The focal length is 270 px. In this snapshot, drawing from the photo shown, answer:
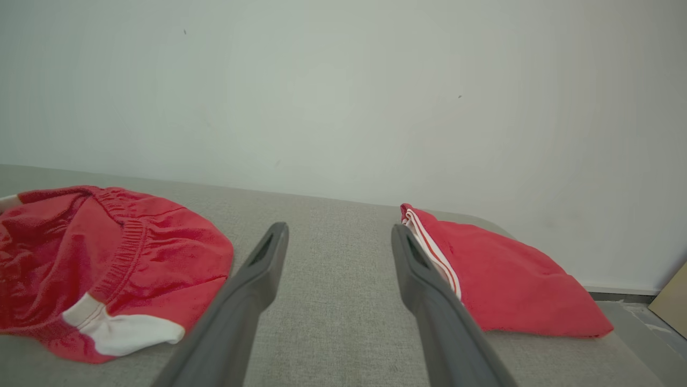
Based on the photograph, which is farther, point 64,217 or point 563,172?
point 563,172

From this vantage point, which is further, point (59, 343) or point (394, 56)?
point (394, 56)

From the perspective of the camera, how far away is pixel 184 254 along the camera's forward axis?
0.22 m

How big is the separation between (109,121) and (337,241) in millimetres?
608

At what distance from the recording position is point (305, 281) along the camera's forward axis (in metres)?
0.26

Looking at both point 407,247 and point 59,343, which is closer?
point 407,247

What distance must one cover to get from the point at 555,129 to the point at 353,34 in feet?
1.63

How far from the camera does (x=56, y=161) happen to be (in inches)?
23.86

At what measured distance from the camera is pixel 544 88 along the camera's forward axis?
547 millimetres

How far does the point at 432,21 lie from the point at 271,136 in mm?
396

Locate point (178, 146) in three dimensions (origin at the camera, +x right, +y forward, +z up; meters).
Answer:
(-0.365, 0.596, 0.149)

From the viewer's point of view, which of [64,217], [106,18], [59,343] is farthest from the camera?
[106,18]

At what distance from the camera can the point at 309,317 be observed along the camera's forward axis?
0.22 meters

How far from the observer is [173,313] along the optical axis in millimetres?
187

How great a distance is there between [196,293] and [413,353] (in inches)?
6.96

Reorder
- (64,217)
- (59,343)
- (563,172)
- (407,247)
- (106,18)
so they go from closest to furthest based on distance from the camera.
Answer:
(407,247) → (59,343) → (64,217) → (106,18) → (563,172)

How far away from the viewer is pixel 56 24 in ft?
1.61

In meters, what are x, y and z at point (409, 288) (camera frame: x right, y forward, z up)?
(0.022, 0.086, -0.025)

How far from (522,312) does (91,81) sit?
2.751 feet

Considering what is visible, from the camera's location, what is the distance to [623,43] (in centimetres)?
50.6

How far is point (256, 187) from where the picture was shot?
0.64 m

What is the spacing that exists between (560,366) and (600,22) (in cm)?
67.0

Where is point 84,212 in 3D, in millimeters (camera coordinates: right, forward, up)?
(-213, 214, 0)
